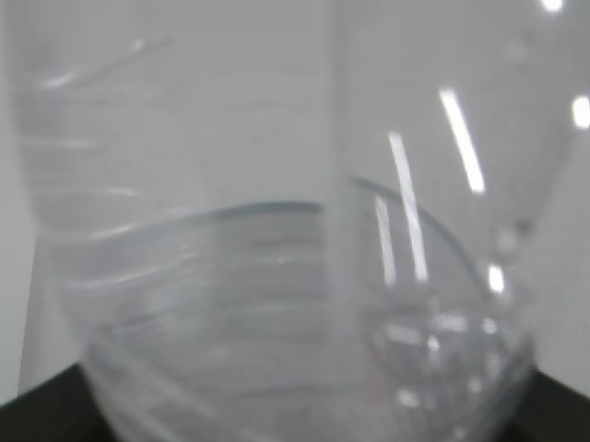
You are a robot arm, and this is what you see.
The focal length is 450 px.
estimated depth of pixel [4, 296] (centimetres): 40.9
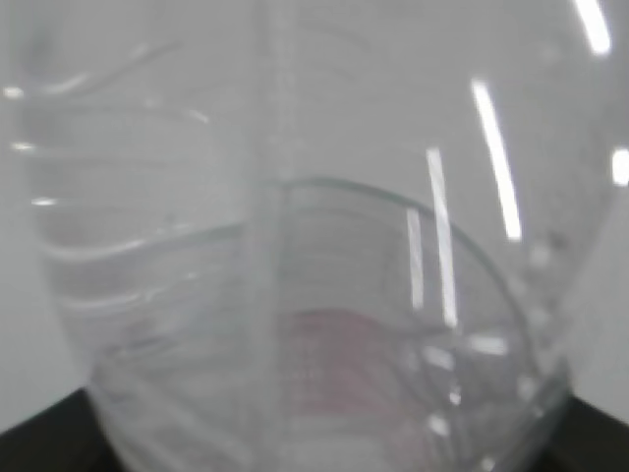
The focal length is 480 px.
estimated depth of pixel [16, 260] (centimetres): 41.5
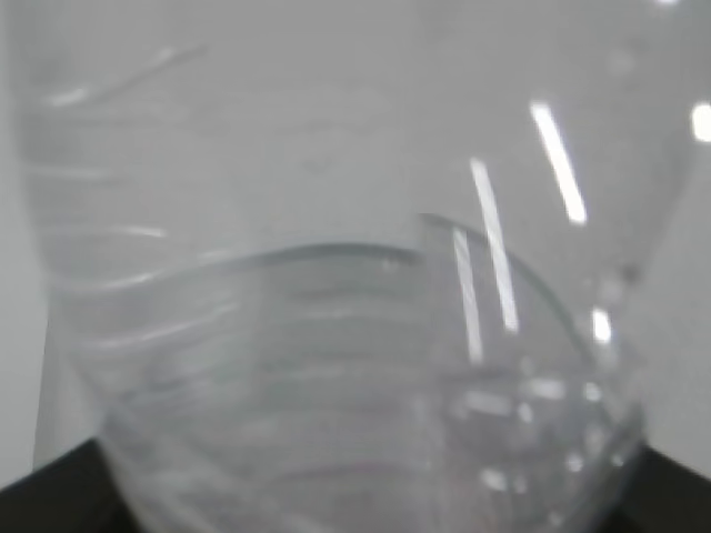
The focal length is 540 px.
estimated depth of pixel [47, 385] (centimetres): 43.9
